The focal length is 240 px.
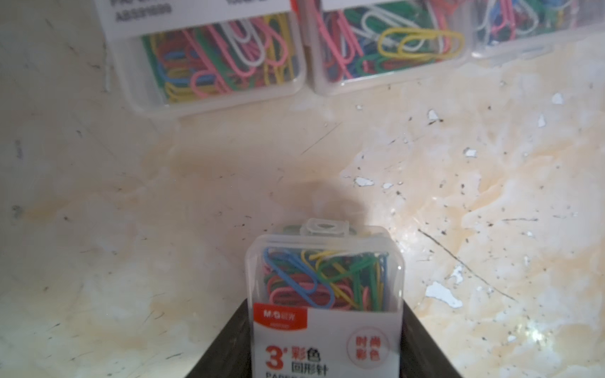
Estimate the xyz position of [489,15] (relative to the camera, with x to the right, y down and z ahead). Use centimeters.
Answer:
(5.8, -5.1, 6.7)

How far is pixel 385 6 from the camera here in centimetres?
6.4

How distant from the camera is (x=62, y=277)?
0.10 m

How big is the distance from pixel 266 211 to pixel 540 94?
12.9 centimetres

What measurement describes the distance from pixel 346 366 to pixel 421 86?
0.10 meters

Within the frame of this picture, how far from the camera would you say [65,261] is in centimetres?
9.7

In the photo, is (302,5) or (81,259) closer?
(302,5)

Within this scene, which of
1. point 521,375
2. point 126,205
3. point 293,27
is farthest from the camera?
point 521,375

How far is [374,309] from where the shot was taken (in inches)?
2.96

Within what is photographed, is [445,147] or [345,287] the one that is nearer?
[345,287]

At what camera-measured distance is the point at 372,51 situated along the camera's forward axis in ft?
0.22

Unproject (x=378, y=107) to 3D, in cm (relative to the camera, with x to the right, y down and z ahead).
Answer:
(3.1, -3.1, 9.3)

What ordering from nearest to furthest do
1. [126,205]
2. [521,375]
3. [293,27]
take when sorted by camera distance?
1. [293,27]
2. [126,205]
3. [521,375]

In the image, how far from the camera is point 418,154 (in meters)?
0.10

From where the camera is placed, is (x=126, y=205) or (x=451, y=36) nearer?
(x=451, y=36)

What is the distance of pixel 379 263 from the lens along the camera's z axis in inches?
2.99

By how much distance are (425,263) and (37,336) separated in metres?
0.16

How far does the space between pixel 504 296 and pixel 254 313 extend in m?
0.12

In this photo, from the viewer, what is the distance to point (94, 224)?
9.5 centimetres

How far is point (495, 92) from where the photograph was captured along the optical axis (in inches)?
3.72

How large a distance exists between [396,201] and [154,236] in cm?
9.9

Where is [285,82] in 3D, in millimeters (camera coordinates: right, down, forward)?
(-5, -31, 73)

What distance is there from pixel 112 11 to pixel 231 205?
6.2 cm
